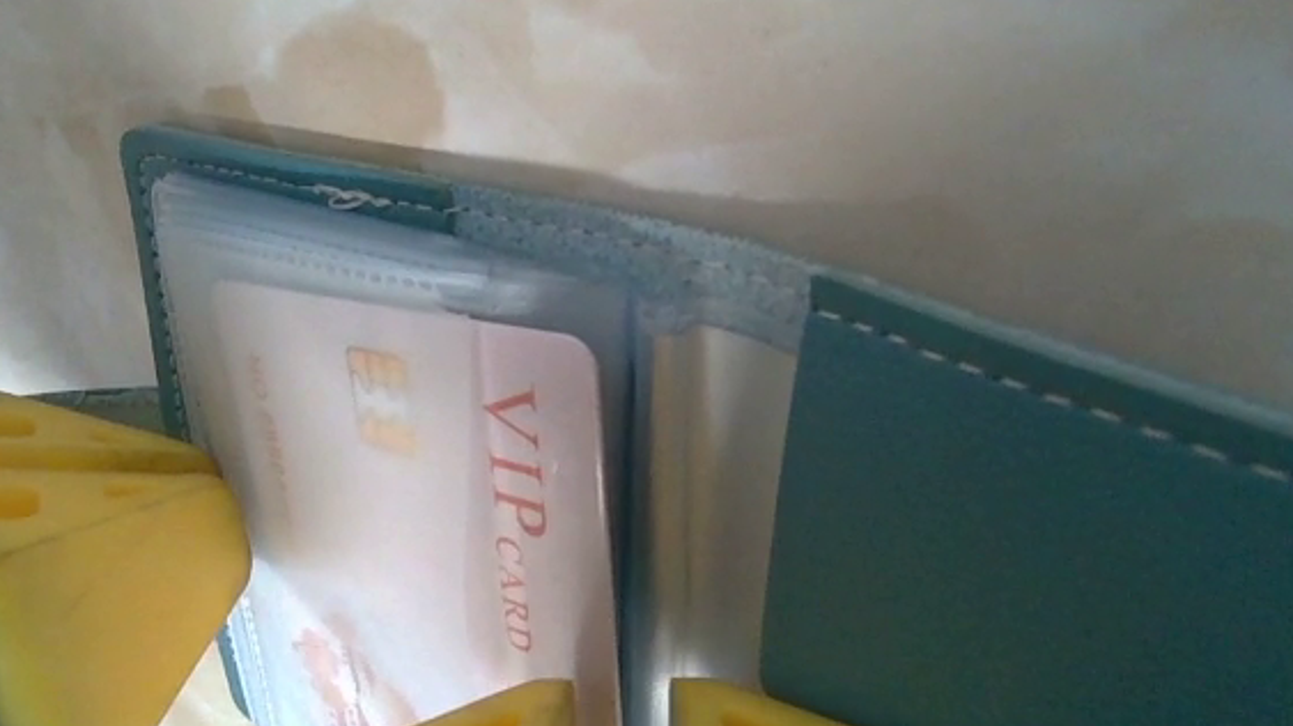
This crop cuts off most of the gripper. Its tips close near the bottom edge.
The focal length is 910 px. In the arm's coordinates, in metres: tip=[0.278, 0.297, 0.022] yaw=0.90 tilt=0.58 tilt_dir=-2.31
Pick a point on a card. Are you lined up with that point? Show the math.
Card: at (412, 451)
Spot straight below the gripper: (632, 711)
Error right in the picture ≈ -0.026 m
Error up in the picture ≈ 0.026 m
Picture right, in the arm's axes = (cos(yaw), sin(yaw)) = (cos(0.90), sin(0.90)) = (0.622, 0.783)
Picture up, in the arm's axes = (-sin(yaw), cos(yaw)) = (-0.783, 0.622)
Move = error right * picture right + error up * picture up = -0.026 * (0.622, 0.783) + 0.026 * (-0.783, 0.622) = (-0.037, -0.004) m
Goal = tip + move = (0.278, 0.297) + (-0.037, -0.004) = (0.241, 0.293) m
Length of the move = sqrt((-0.037)^2 + (-0.004)^2) = 0.037 m
Lined up (within 0.02 m)? 0.037 >= 0.02, so no
